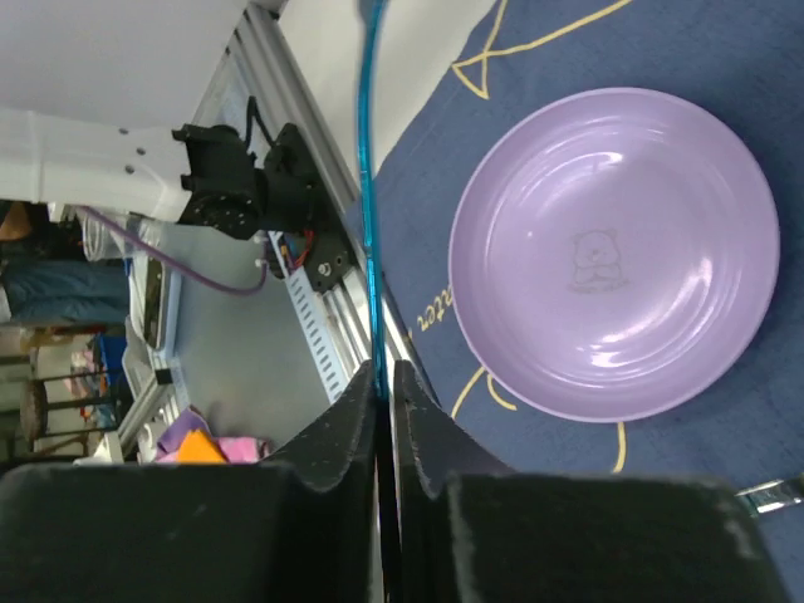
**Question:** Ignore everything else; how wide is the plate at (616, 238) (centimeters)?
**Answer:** 19.6 cm.

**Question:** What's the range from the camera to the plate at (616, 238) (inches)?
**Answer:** 12.0 in.

